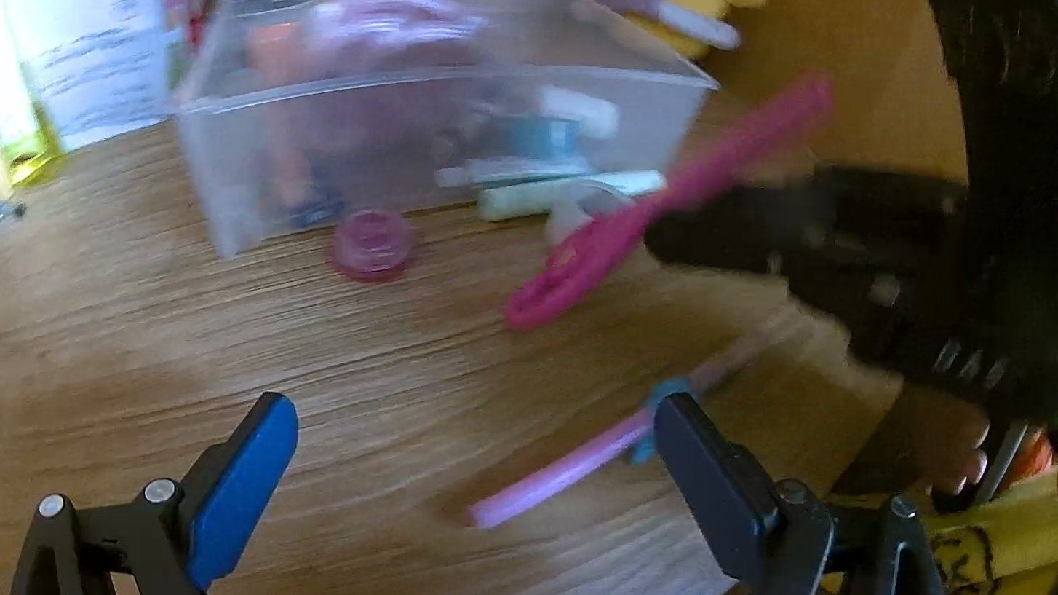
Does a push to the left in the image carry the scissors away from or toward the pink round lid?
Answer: Toward.
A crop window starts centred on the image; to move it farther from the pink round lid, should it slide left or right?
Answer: Right.
